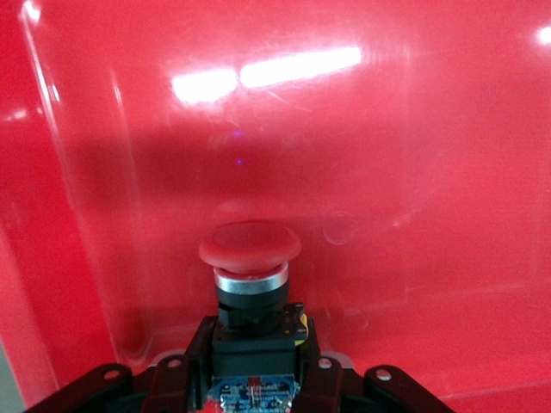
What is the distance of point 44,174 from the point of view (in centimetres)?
12.7

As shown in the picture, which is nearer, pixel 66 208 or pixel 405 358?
pixel 66 208

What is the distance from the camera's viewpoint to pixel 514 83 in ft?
0.47

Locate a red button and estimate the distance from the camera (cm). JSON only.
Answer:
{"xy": [249, 258], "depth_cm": 12.0}

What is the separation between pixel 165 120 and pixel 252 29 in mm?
50

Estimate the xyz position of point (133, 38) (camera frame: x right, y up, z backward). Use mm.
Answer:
(-55, 66, -126)

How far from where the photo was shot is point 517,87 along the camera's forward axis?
144 mm

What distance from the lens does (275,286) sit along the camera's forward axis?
123 mm

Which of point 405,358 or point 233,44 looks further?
point 405,358

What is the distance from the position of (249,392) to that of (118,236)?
86 millimetres

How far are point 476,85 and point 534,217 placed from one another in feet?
0.24

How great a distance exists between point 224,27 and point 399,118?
0.265 feet

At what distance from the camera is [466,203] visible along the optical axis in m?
0.16

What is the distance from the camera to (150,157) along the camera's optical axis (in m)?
0.14

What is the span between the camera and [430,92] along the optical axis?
14.2cm

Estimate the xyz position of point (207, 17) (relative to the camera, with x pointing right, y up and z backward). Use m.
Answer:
(-0.027, 0.074, -0.127)

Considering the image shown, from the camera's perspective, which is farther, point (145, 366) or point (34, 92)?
point (145, 366)

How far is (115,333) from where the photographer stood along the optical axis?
15.7 cm

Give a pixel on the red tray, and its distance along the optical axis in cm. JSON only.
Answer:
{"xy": [414, 154], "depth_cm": 14.8}
